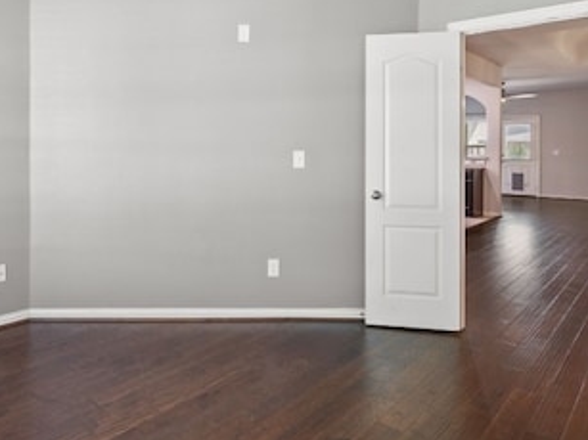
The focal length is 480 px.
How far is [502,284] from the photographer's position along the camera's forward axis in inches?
204

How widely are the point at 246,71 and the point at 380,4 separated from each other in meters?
1.11

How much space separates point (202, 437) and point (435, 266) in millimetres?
2090

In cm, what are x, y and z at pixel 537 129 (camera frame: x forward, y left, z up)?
(1337, -593, 243)

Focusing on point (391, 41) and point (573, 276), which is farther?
point (573, 276)

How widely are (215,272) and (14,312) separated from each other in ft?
5.00

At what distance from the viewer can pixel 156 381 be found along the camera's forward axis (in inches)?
108

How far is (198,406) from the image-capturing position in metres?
2.53

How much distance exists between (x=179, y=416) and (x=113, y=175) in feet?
5.97

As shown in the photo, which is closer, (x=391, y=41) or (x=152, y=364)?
(x=152, y=364)

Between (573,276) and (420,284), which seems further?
(573,276)

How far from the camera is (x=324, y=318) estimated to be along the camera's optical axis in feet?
12.7

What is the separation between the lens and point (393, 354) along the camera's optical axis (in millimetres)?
3354

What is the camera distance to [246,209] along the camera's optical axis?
3.69 metres

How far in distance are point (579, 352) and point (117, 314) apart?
308 cm

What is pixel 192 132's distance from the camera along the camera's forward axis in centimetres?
353

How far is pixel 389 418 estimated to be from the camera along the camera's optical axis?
2604mm

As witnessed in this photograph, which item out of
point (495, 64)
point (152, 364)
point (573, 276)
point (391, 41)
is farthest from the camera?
point (495, 64)

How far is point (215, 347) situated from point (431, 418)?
1310 mm

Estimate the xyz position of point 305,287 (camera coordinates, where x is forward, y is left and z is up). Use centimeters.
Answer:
(384, -4, -48)

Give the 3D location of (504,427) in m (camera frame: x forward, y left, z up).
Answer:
(2.62, -0.92, -0.92)

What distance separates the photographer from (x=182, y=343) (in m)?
3.27

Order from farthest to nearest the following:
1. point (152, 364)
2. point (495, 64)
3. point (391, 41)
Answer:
point (495, 64), point (391, 41), point (152, 364)
